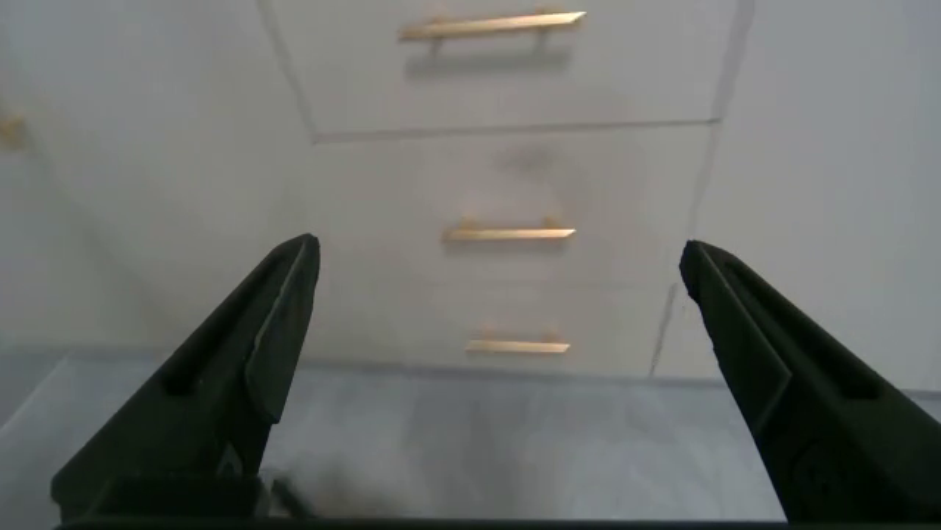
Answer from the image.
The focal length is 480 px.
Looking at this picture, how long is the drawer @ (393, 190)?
447 mm
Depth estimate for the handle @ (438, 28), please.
407 mm
